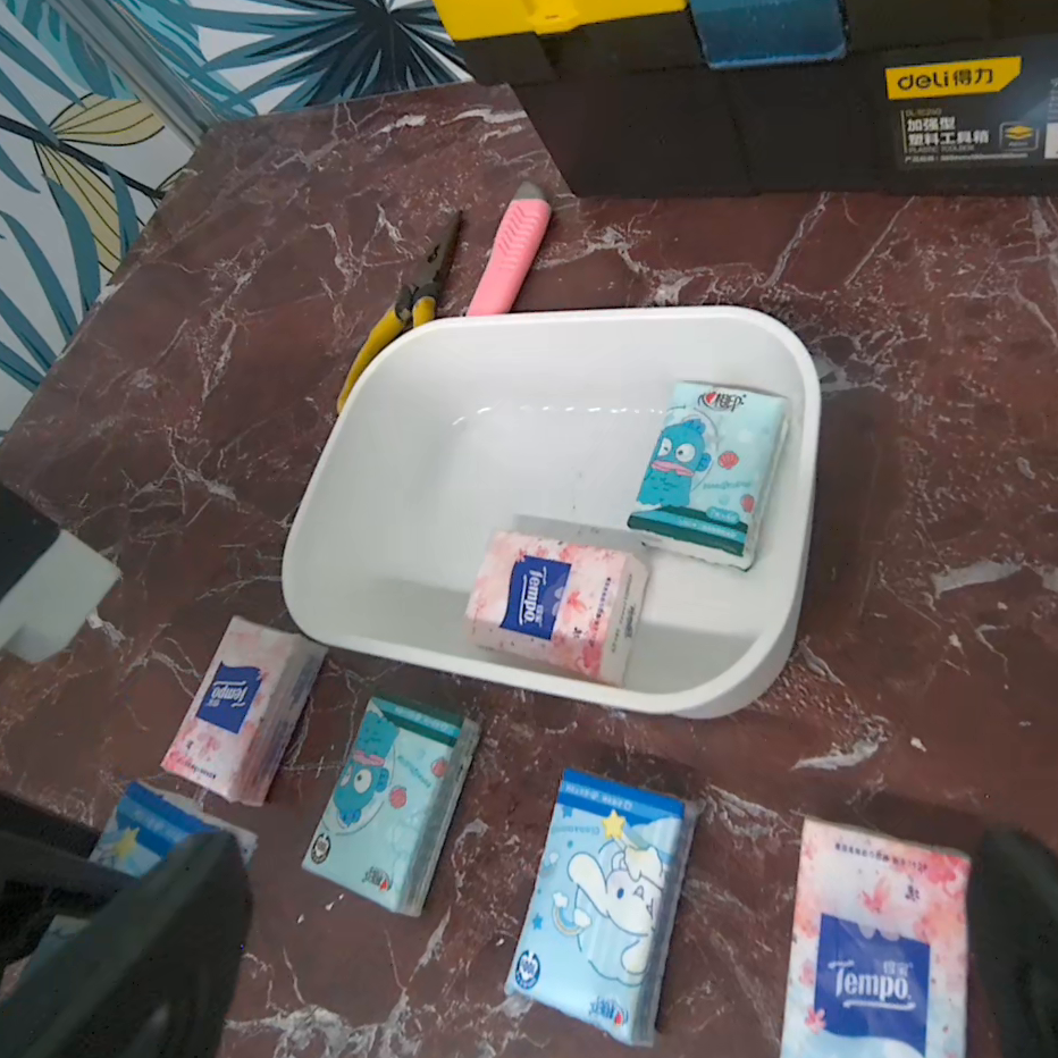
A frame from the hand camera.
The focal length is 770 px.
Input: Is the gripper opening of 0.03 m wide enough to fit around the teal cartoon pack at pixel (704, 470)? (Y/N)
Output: N
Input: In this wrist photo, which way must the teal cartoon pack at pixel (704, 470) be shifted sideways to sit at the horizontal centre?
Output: left
